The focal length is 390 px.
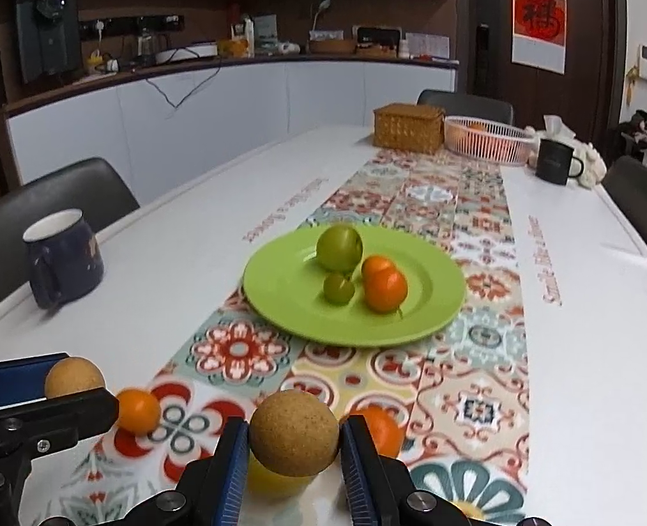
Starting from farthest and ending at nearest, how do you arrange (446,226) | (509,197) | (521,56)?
(521,56)
(509,197)
(446,226)

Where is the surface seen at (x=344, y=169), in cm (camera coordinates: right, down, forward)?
(4.3, -18.7, 77.5)

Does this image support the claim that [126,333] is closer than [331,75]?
Yes

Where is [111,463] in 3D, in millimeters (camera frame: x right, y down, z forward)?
(-144, 132, 213)

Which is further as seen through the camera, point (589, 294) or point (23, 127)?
point (23, 127)

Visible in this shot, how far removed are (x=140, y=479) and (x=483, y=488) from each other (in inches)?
8.75

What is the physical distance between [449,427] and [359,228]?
0.28 metres

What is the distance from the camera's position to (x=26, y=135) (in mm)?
774

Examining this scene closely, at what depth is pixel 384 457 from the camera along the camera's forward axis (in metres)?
0.09

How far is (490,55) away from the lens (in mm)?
1961

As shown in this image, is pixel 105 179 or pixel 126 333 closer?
pixel 126 333

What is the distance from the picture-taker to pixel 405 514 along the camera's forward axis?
0.227 ft

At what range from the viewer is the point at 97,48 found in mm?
1273

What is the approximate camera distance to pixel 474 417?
25.5 centimetres

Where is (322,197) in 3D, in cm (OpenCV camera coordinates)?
(-0.1, -10.6, 63.4)

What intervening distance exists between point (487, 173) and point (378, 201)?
1.160ft

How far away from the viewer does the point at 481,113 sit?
1267 millimetres

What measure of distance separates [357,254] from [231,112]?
1.43 m

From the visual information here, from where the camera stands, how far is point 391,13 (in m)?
1.89

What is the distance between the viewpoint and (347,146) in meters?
0.96

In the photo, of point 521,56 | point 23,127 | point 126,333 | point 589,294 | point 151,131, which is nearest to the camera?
point 126,333

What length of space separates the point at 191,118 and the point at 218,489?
1.51 metres

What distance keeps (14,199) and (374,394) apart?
0.58m
